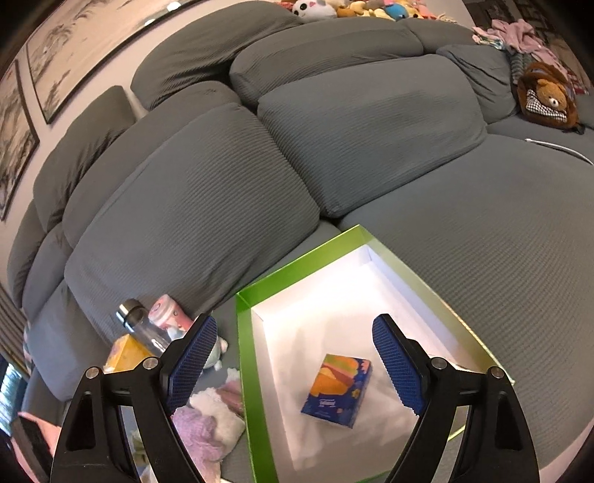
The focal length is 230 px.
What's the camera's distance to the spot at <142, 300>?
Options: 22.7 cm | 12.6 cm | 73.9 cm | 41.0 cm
41.0 cm
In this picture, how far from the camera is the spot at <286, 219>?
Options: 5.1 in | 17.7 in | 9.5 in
17.7 in
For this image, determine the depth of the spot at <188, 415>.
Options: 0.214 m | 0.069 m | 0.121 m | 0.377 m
0.214 m
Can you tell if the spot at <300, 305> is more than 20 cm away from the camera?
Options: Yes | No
Yes
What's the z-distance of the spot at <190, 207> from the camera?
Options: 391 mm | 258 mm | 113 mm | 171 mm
391 mm
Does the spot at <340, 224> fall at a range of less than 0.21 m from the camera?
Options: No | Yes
No
